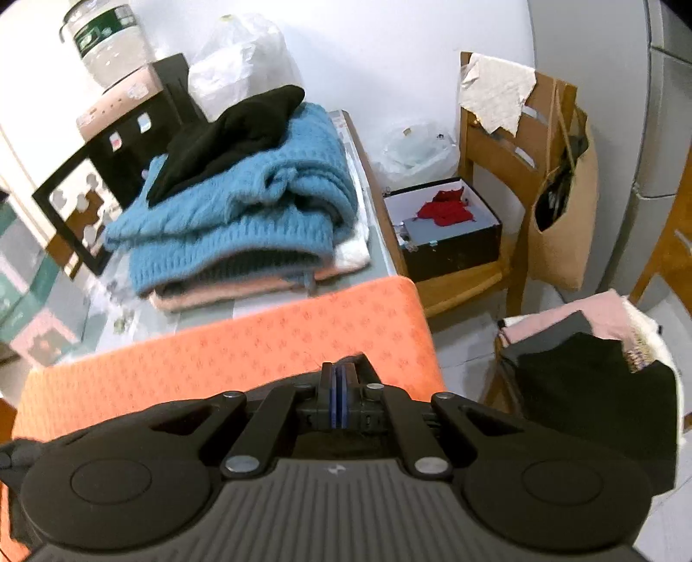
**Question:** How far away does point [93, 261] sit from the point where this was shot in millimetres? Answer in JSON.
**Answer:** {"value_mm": 588}

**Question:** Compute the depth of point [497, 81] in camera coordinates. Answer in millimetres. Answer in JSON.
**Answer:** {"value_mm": 601}

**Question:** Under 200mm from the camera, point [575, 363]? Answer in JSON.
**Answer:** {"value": false}

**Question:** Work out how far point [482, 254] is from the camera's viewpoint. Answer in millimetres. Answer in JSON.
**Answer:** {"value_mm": 740}

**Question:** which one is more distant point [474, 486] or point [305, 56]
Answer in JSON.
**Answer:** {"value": "point [305, 56]"}

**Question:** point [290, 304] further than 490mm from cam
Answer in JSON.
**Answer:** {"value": false}

